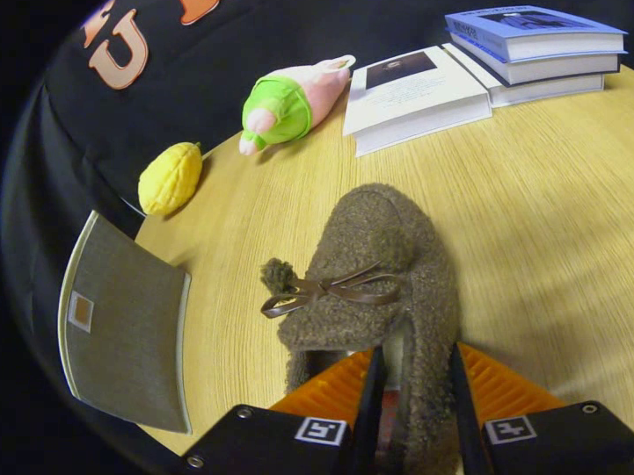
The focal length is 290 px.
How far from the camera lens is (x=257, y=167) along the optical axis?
45.8 centimetres

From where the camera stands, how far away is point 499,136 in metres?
0.22

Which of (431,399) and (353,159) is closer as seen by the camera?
(431,399)

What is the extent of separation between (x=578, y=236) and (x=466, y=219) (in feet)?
0.29

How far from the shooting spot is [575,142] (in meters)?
0.17

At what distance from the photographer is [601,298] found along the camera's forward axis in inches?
4.16

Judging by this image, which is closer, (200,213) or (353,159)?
(353,159)

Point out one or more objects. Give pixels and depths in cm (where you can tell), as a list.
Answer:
- table [621,254]: 10.8 cm
- brown fuzzy slipper [375,271]

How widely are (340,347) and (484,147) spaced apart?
0.24 m

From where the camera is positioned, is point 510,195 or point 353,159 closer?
point 510,195

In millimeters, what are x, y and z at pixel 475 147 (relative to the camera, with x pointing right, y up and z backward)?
(148, 103, -236)

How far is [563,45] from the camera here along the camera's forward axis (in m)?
0.14

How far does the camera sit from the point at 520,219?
170 mm

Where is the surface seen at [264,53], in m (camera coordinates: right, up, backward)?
(-0.175, 0.483, -0.552)

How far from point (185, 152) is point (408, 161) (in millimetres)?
485

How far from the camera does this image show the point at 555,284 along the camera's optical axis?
0.13 meters

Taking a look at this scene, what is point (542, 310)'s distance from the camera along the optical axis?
12.9cm

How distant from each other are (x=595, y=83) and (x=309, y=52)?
580 mm
